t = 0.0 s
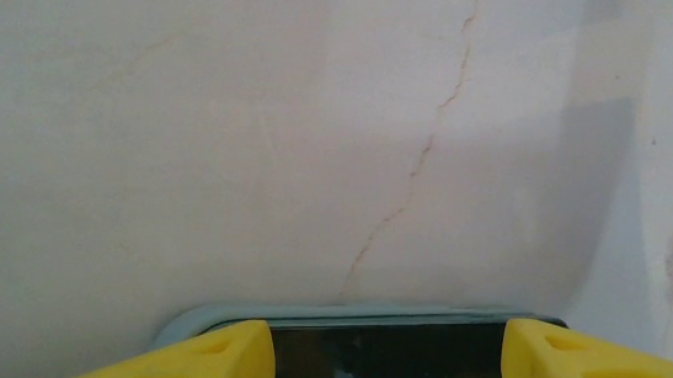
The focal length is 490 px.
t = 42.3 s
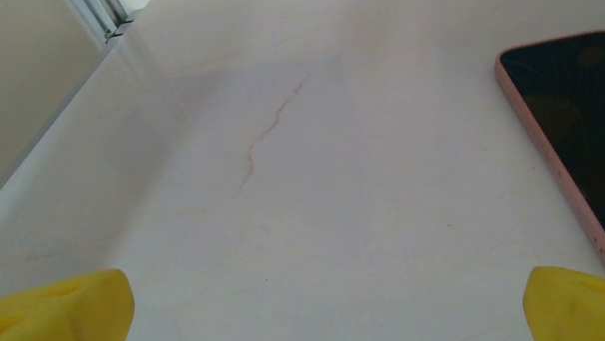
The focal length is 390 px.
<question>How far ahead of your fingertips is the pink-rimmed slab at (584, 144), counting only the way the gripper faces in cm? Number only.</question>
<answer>9.2</answer>
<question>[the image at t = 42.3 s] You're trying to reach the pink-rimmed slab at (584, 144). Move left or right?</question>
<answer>right</answer>
